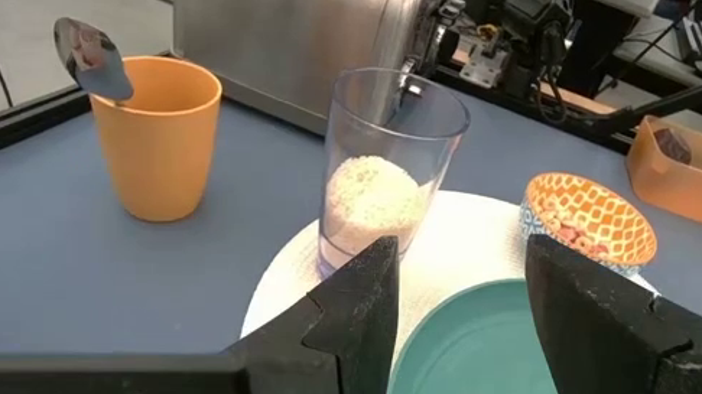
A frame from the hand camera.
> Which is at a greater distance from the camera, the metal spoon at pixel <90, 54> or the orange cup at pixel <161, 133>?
orange cup
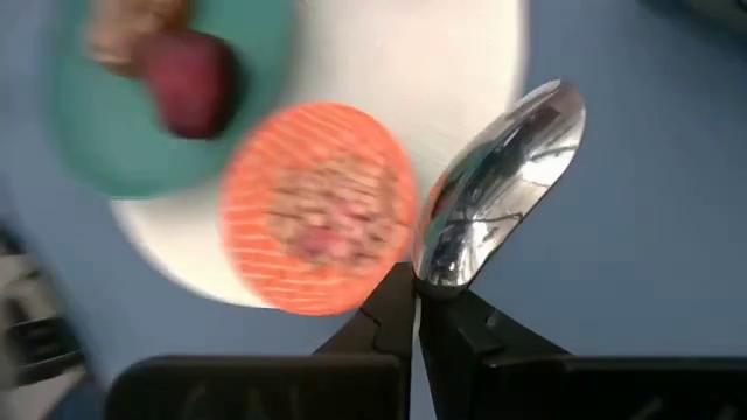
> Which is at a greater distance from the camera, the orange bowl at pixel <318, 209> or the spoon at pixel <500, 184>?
orange bowl
